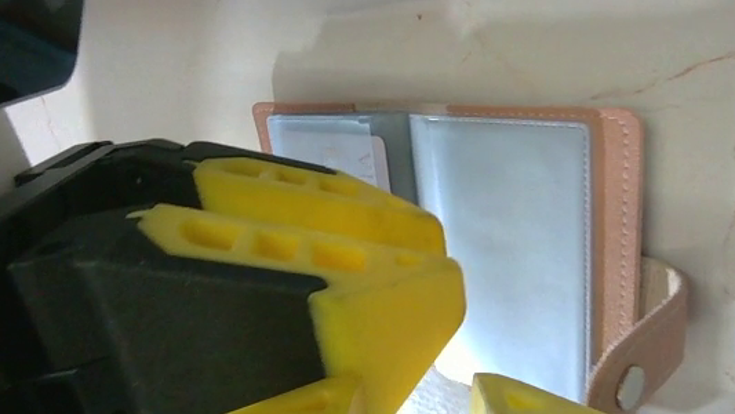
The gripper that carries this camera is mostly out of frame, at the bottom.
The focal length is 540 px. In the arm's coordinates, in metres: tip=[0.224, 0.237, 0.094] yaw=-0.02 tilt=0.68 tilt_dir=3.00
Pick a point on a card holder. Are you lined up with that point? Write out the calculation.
Card holder: at (497, 235)
Spot straight below the gripper: (588, 250)
Gap right in the picture ≈ -0.026 m
Gap up in the picture ≈ -0.002 m
Picture right, in the arm's axes = (cos(yaw), sin(yaw)) = (cos(-0.02), sin(-0.02)) = (1.000, -0.020)
Picture up, in the arm's axes = (-sin(yaw), cos(yaw)) = (0.020, 1.000)
Move = gap right × picture right + gap up × picture up = -0.026 × (1.000, -0.020) + (-0.002) × (0.020, 1.000) = (-0.026, -0.001) m
Goal = tip + move = (0.224, 0.237) + (-0.026, -0.001) = (0.198, 0.236) m
Distance to move = √((-0.026)² + (-0.001)²) = 0.026 m
Lined up (within 0.02 m)? 0.026 ≥ 0.02, so no
